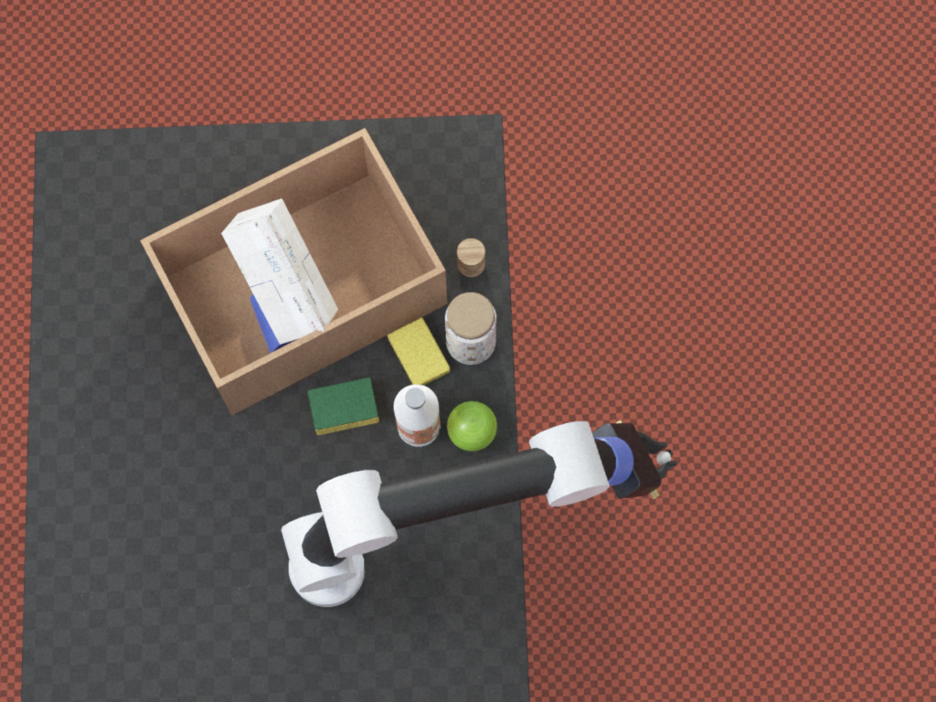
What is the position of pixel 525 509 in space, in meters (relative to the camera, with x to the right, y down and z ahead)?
(0.114, 0.317, 3.752)

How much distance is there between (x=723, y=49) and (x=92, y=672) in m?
1.992

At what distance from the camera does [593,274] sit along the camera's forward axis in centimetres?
388.5

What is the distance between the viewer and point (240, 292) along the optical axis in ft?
9.731

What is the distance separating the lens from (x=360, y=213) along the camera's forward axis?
9.846ft

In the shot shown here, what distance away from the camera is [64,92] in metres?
4.002

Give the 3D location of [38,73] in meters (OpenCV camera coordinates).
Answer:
(-0.918, -0.594, 4.014)

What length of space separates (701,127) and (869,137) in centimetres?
35.5

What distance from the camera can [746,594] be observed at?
3703 millimetres

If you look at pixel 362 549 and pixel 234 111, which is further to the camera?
pixel 234 111

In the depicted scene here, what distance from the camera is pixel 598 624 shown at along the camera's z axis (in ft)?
12.103

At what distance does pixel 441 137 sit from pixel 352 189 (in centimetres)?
17.0

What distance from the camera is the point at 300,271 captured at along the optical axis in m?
2.754

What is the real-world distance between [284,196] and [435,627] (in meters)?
0.704

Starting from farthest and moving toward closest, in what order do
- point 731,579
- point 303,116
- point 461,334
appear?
point 303,116
point 731,579
point 461,334

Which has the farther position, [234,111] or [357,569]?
[234,111]

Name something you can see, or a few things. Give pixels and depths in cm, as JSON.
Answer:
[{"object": "box", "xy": [280, 271], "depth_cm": 274.1}]

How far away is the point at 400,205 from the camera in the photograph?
2.832 m
